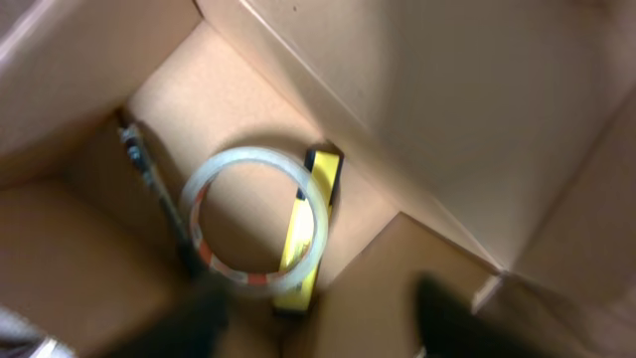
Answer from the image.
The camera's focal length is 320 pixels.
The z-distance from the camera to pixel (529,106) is 135 mm.
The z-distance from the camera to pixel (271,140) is 210 mm.
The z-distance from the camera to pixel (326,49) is 113 mm.
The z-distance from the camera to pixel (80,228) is 164 mm.
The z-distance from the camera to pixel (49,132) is 142 mm.
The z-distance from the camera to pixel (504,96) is 132 mm.
